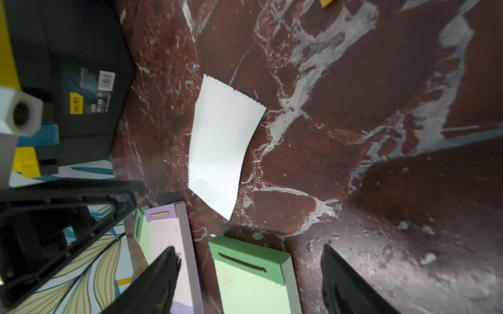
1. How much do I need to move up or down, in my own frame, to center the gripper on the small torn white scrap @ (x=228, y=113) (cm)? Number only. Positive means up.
4.3
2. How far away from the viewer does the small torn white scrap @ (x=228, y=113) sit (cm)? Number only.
17.5
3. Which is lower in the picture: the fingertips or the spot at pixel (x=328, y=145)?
the fingertips
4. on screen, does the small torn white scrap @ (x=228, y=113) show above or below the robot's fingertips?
above
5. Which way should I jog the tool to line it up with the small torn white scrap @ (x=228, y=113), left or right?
left
